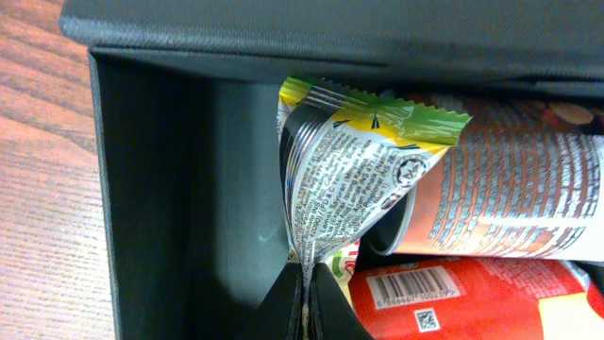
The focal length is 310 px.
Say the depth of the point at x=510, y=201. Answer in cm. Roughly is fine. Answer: 10
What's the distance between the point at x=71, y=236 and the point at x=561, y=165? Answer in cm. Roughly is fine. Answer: 23
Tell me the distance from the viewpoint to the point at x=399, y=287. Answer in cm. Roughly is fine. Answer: 13
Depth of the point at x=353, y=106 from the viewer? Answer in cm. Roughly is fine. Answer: 9
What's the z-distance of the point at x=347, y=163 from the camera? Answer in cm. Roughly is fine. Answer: 8
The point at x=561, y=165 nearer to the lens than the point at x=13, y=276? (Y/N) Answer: Y
